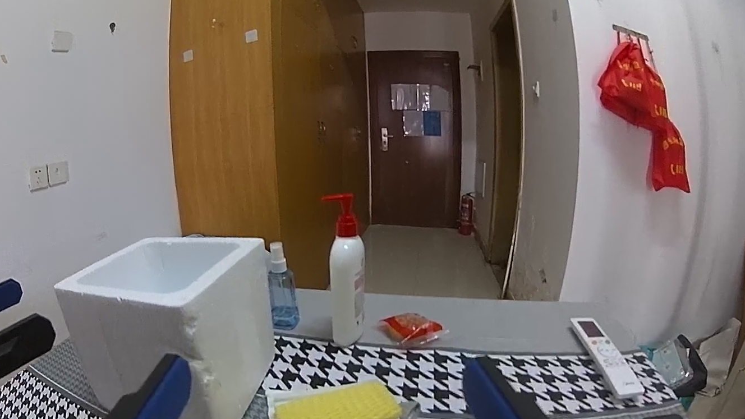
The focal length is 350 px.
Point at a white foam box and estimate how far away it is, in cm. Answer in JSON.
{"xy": [169, 328], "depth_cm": 24.5}
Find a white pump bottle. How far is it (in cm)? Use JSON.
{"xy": [346, 282], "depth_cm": 43.2}
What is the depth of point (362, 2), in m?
2.926
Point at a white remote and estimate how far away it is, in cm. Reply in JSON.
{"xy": [603, 356], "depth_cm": 33.6}
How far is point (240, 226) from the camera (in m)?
1.648
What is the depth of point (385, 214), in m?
4.000
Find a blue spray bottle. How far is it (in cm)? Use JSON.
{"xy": [282, 291], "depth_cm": 49.9}
